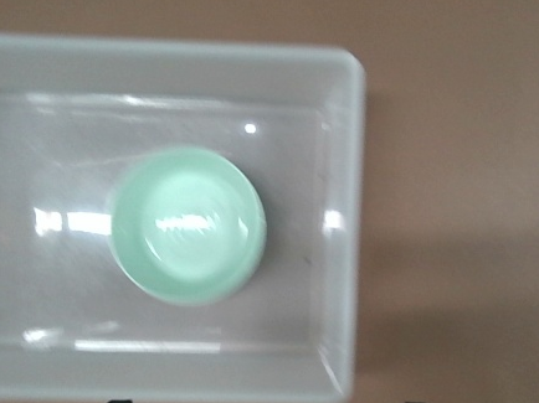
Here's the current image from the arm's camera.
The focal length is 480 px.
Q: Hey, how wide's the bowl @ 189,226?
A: ~0.126 meters
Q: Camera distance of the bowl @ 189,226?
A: ~0.413 meters
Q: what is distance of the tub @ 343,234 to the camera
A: ~0.344 meters
